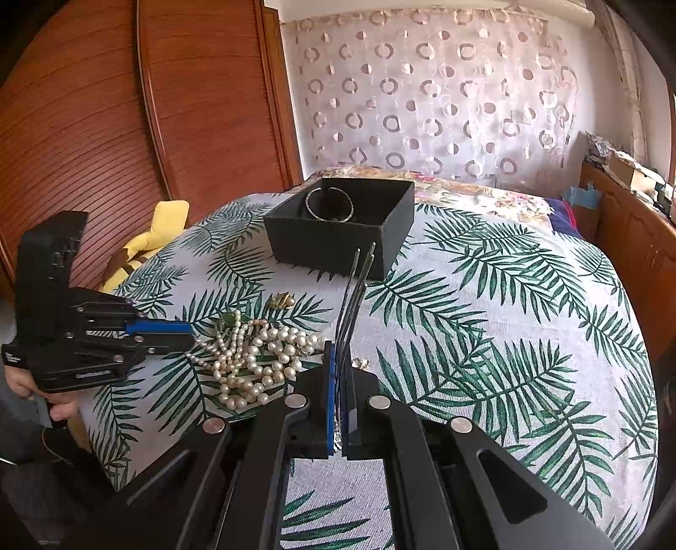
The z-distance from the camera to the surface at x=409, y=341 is 0.183m.
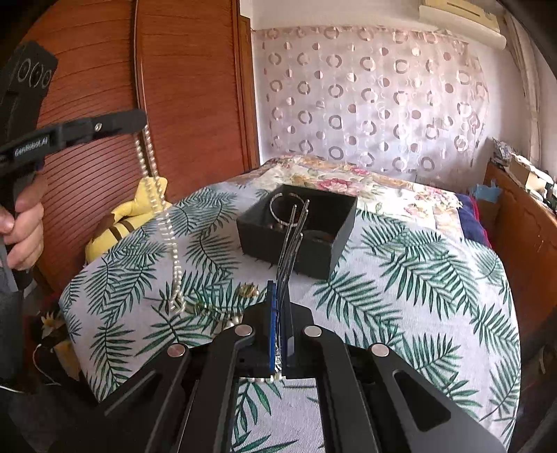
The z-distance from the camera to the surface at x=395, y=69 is 1.244m.
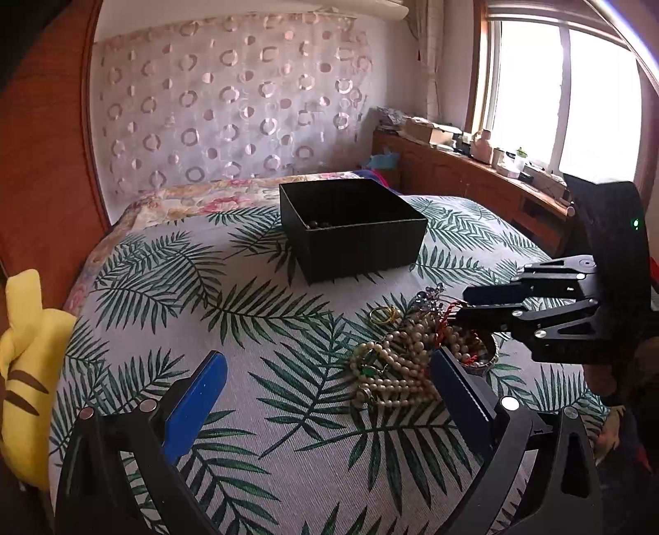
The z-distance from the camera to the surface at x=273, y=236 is 0.303m.
